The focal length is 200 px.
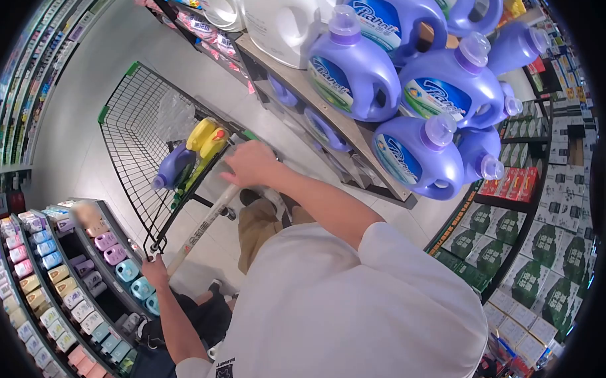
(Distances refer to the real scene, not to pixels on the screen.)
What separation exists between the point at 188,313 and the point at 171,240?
898 millimetres

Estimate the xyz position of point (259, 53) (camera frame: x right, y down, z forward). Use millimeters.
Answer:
(-125, -403, 500)

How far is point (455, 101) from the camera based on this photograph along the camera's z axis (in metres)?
0.287

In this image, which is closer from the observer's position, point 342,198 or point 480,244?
point 342,198

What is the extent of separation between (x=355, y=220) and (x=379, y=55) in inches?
12.00

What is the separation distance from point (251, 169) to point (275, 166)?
51mm

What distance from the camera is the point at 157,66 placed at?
4.170 feet

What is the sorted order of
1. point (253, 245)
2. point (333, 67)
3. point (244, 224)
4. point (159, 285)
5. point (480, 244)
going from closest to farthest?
point (333, 67), point (159, 285), point (253, 245), point (244, 224), point (480, 244)

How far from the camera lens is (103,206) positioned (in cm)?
138.2

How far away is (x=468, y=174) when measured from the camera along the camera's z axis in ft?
1.164

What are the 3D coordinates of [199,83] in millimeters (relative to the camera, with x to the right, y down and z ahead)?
(-973, -1014, 1565)

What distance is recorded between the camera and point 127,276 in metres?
1.140

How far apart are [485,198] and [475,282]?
2.906 ft

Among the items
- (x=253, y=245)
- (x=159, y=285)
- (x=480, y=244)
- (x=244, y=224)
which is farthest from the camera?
(x=480, y=244)

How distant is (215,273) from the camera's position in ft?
4.718

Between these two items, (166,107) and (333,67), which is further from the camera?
(166,107)

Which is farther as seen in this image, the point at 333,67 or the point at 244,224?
the point at 244,224

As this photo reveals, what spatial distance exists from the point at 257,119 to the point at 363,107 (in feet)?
3.462

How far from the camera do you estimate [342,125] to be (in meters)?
0.533

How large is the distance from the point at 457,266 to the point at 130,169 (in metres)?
2.004

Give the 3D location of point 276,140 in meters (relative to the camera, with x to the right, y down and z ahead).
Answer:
(-0.180, -0.334, 1.379)

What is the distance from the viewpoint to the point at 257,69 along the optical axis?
0.786 m

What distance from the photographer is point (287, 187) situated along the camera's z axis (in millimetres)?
402
